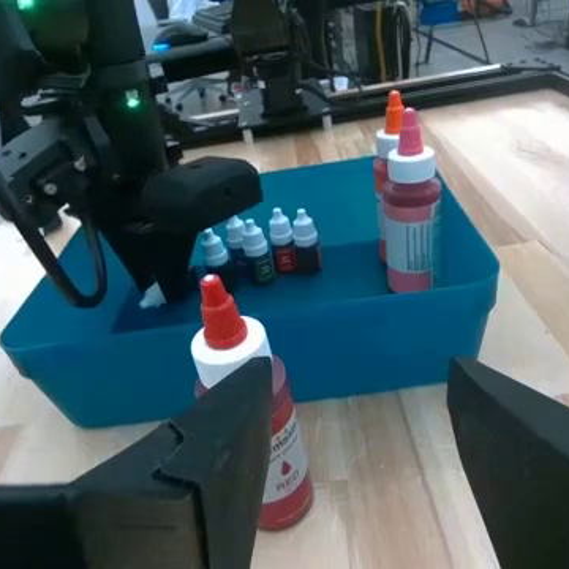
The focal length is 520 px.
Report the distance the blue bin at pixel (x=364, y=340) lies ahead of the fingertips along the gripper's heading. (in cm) around 13.1 cm
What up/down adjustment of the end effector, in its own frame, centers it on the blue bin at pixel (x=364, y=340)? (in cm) down 5.8 cm
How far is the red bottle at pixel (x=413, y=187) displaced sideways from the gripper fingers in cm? right 4.8 cm
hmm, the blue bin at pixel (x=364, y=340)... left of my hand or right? right
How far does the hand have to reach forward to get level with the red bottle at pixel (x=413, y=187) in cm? around 20.6 cm
